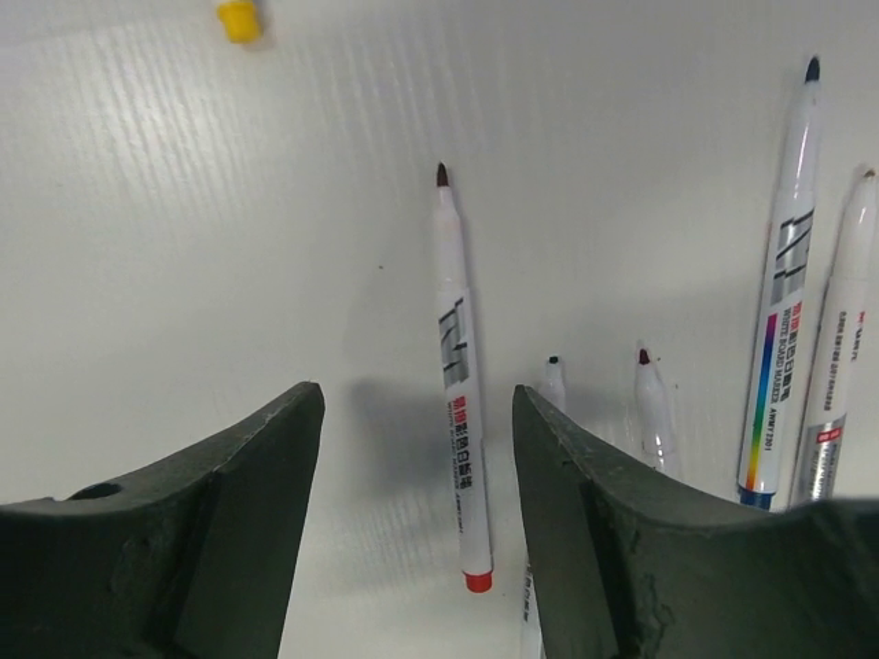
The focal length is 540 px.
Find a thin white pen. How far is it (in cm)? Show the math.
Pixel: (453, 294)
Opposite edges: (441, 163), (481, 591)
Apparent span = √((481 − 441)² + (591 − 163)²) = 430 px
Actual span ≈ 13.4 cm
Depth = focal length × actual span / apparent span = 540 × 13.4 / 430 = 16.8 cm
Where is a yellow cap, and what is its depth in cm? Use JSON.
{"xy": [239, 33], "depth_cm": 14.3}
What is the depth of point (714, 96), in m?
0.15
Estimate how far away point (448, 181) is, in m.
0.15
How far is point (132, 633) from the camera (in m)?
0.06
